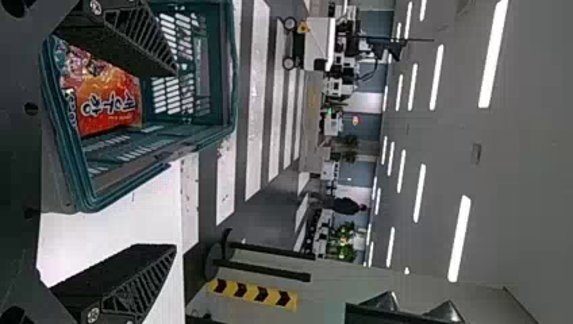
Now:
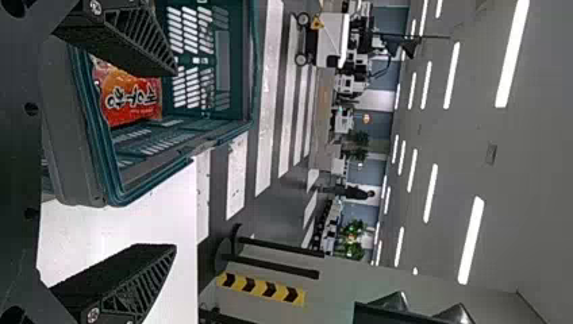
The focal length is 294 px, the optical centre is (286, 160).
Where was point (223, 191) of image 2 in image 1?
[213, 196]
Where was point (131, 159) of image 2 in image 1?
[107, 166]
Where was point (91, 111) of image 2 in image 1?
[59, 118]
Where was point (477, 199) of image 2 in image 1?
[464, 198]
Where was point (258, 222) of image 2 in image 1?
[249, 226]
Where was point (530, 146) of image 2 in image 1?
[512, 145]
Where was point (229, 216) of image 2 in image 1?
[219, 221]
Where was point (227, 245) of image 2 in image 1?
[218, 250]
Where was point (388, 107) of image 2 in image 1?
[376, 109]
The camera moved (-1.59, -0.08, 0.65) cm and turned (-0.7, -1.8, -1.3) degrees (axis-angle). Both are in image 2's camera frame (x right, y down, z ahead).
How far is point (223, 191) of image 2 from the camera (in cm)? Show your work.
Match in image 1: (213, 196)
Lens distortion: small
With the camera's turn undone = (213, 196) rotated by (0.7, 1.8, 1.3) degrees = (222, 191)
Parallax in x = 222 - 223 = -1 px, too small to triangulate
Depth ≈ 251.8 cm
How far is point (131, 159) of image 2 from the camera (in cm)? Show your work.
Match in image 1: (107, 166)
Lens distortion: small
With the camera's turn undone = (107, 166) rotated by (0.7, 1.8, 1.3) degrees = (119, 158)
Parallax in x = 119 - 131 = -12 px
Pixels from centre = 119 - 286 = -167 px
Depth = (focal length × move right - pixels from centre × move ahead) / parallax = (294 × (-1.59) - (-167) × 0.65) / (-12) = (-467.46 - (-108.55)) / (-12) = -358.91 / (-12) = 29.9 cm
